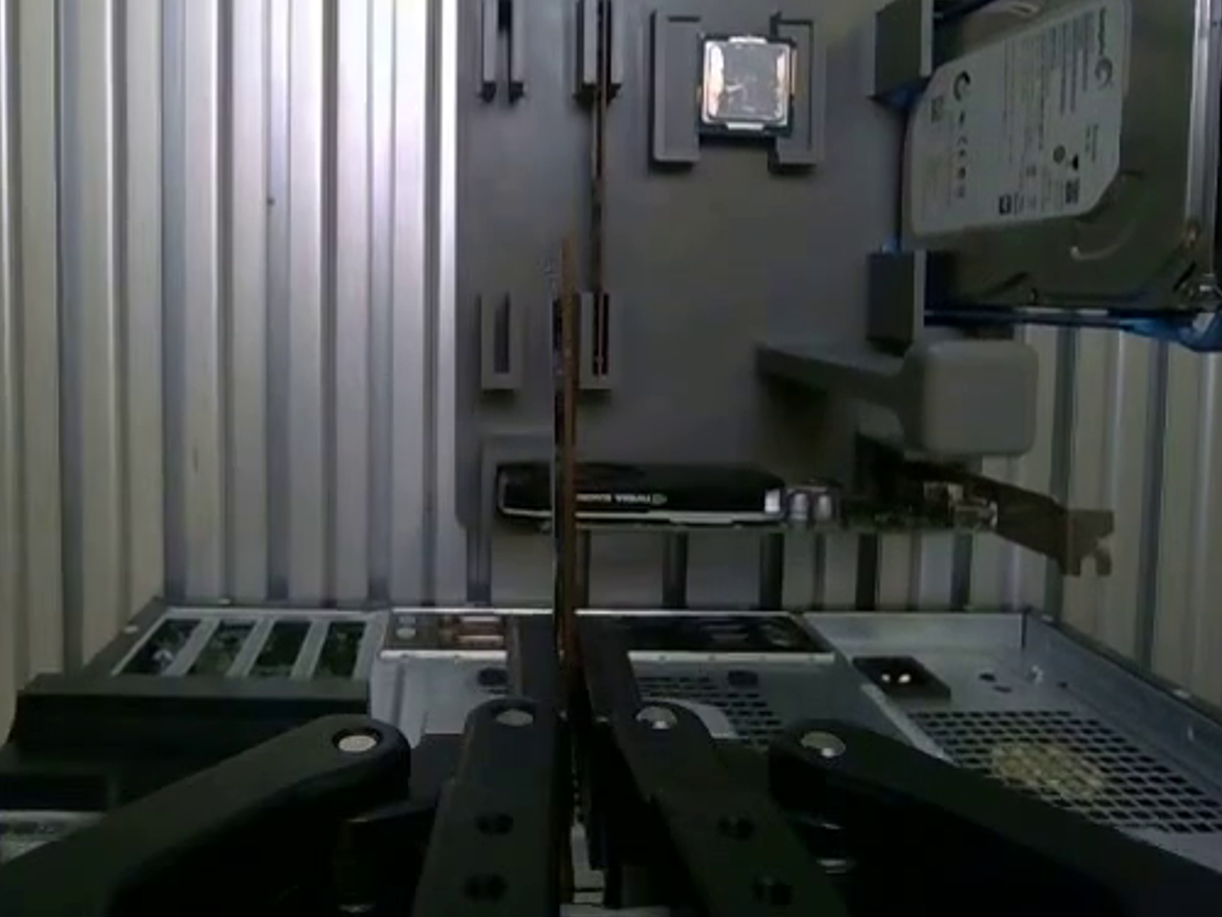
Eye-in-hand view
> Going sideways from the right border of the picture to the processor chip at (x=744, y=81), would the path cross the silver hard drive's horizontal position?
yes
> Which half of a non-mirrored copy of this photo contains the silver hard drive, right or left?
right
